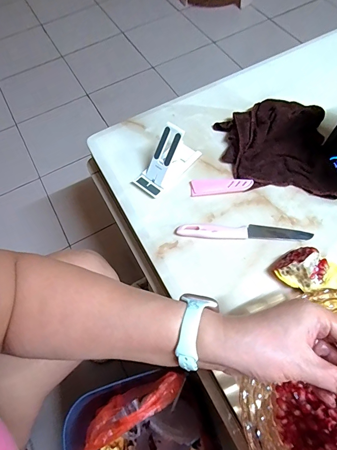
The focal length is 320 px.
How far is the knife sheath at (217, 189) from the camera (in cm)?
51.4
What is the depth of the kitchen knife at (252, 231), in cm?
47.3
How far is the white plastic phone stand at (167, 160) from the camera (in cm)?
50.9
